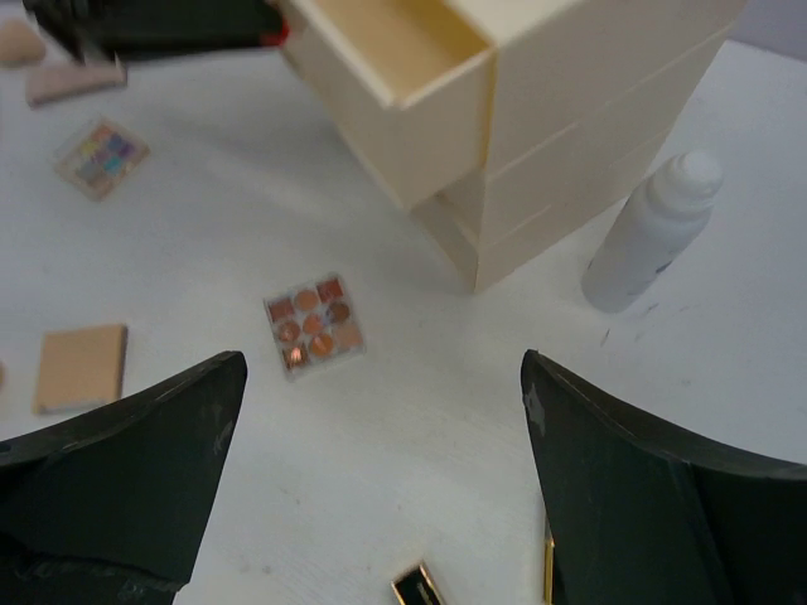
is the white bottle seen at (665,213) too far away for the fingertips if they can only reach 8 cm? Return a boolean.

true

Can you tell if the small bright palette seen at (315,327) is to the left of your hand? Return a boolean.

true

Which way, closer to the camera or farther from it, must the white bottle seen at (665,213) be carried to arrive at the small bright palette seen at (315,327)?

farther

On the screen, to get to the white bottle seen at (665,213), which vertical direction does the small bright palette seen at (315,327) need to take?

up

